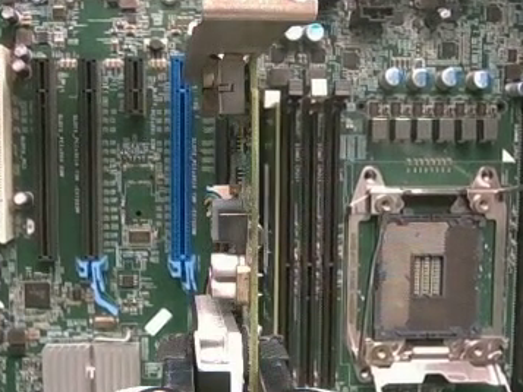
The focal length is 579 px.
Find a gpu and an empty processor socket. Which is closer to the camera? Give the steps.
Gpu: at (223, 332), depth ≈ 14.2 cm
Empty processor socket: at (425, 266), depth ≈ 27.0 cm
Depths: 14.2 < 27.0
Answer: gpu
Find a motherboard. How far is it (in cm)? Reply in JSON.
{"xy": [123, 201], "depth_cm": 26.4}
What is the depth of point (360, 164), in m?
0.267
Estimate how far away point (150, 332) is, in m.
0.267
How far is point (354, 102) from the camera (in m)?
0.265
